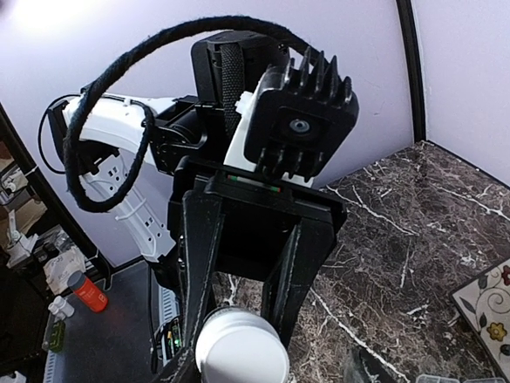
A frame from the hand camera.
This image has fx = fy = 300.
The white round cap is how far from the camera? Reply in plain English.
The distance from the camera to the white round cap is 0.083 m.
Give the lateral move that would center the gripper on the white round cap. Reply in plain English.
To be in line with the white round cap, the fingertips should slide 0.008 m to the left.
